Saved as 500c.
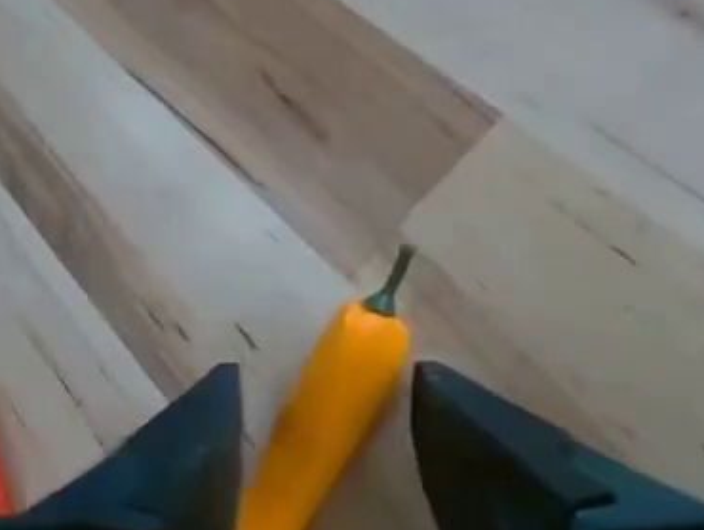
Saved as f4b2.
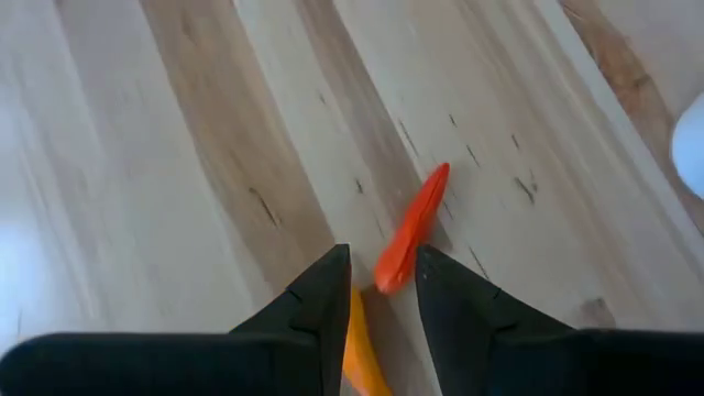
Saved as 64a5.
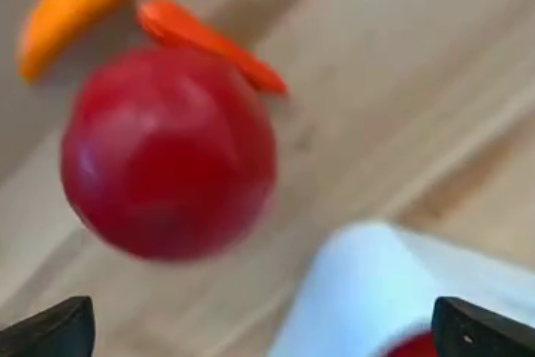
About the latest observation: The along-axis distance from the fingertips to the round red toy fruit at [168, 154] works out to 3.3cm.
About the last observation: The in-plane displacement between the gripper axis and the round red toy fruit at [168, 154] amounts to 2.6cm left and 3.3cm up.
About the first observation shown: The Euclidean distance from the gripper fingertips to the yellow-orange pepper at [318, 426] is 0.8cm.
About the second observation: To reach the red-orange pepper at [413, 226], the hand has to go right.
